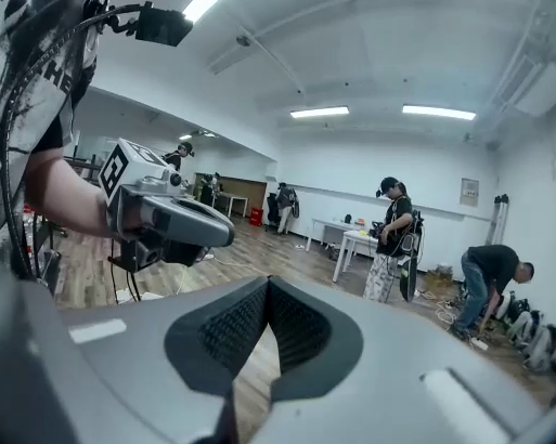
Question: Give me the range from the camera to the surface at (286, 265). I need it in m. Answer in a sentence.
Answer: The surface at (286, 265) appears at a camera distance of 3.08 meters.

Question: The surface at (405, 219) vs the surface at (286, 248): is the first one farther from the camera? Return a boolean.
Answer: false

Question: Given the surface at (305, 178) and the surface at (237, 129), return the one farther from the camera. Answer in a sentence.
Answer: Between the surface at (305, 178) and the surface at (237, 129), the object deeper in the scene is the surface at (305, 178).

